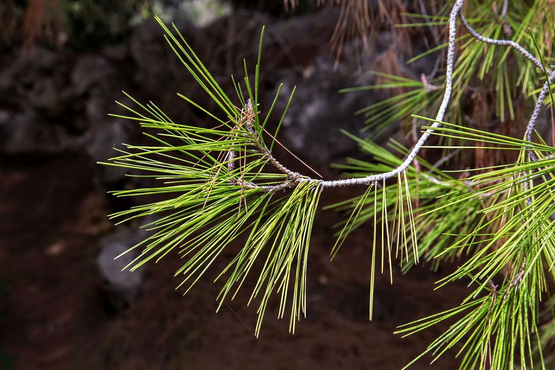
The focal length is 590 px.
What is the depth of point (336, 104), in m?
2.498
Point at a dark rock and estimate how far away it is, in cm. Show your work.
Pixel: (114, 267)
Edges: (118, 228), (120, 308)
Size in pixels = sqrt((120 - 118)^2 + (308 - 228)^2) = 80 px
Actual size: about 32.0 cm
Distance = focal length * actual size / size in pixels = 590 * 32.0 / 80 = 236.0 cm
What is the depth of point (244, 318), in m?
1.946
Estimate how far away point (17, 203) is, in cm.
303.7
